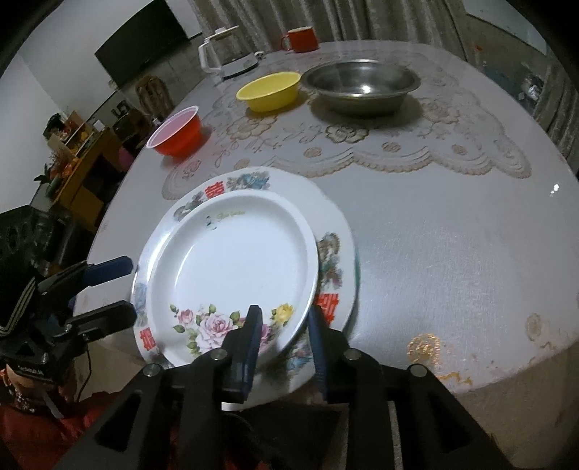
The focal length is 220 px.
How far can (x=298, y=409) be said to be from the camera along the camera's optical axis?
0.136 meters

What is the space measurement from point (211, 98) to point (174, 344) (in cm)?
58.7

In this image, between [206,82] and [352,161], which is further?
[206,82]

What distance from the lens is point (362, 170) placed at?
213mm

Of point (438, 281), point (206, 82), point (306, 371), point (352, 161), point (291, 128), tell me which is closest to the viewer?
point (306, 371)

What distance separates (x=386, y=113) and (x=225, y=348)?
325 mm

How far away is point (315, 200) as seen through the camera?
6.33 inches

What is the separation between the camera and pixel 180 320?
0.165m

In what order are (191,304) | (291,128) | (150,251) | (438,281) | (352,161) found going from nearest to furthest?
(438,281) → (191,304) → (150,251) → (352,161) → (291,128)

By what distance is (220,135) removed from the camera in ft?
1.094

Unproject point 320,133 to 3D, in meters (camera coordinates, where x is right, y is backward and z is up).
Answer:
(0.047, -0.260, 0.156)

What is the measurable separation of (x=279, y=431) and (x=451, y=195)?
10.30 inches

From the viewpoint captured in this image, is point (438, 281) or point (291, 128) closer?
point (438, 281)

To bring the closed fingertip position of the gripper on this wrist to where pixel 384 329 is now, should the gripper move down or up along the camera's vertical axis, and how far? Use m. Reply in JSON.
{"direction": "down", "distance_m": 0.020}

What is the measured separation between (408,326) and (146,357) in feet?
0.683

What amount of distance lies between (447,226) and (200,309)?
0.225 meters

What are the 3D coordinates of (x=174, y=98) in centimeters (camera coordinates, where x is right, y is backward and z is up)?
(-114.0, -169.4, 160.7)

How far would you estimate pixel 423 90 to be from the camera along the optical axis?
0.261 metres

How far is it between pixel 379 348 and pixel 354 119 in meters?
0.281

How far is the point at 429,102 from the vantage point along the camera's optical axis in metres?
0.243

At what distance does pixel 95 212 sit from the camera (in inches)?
74.91

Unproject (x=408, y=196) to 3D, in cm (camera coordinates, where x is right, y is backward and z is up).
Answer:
(11.8, -18.6, 5.4)

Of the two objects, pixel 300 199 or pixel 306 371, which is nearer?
pixel 306 371

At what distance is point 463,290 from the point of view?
13.5 cm

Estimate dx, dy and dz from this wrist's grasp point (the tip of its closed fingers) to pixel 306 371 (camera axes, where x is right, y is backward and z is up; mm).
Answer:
(11, 18, -29)

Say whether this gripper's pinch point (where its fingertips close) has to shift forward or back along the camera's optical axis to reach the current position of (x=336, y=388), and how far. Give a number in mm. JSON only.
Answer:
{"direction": "back", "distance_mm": 67}

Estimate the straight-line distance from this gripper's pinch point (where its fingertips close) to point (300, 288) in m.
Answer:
0.022
